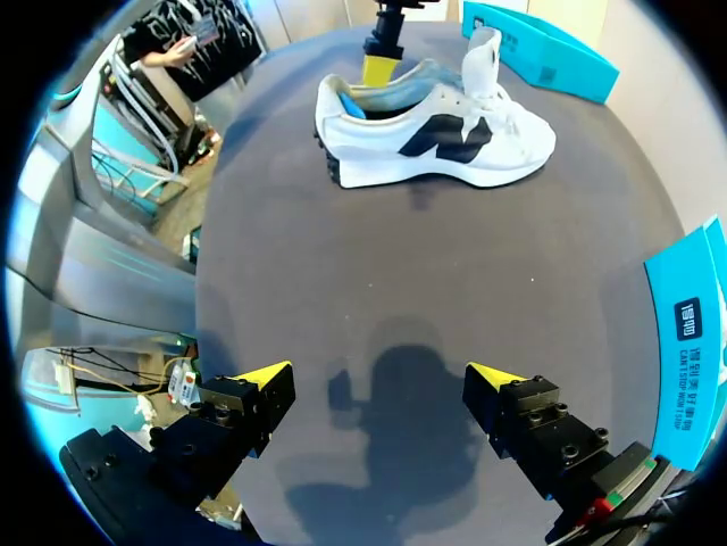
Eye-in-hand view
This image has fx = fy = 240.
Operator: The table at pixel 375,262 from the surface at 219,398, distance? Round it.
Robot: about 8 inches
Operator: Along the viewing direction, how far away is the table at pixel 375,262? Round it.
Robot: about 9 inches
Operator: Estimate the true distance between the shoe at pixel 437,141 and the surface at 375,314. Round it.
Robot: about 7 inches
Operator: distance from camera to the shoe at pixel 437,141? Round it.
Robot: about 8 inches
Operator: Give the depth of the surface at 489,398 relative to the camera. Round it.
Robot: about 3 inches
